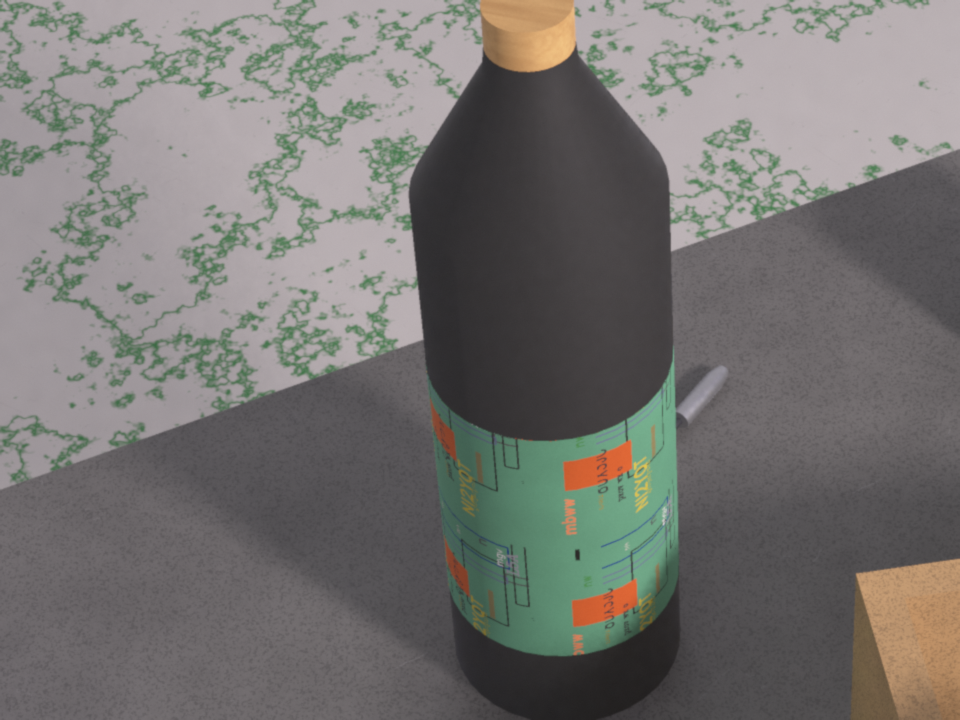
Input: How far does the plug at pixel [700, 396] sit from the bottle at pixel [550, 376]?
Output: Just about 24.8 cm.
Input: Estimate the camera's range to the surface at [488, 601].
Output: About 113.6 cm.
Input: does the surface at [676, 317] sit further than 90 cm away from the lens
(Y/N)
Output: Y
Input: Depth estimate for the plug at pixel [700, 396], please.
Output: It's 127.9 cm away.
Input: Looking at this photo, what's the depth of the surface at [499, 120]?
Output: 99.6 cm from the camera.
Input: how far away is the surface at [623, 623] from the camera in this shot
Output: 113.9 cm or so.
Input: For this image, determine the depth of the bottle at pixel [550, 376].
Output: 104.1 cm, roughly.
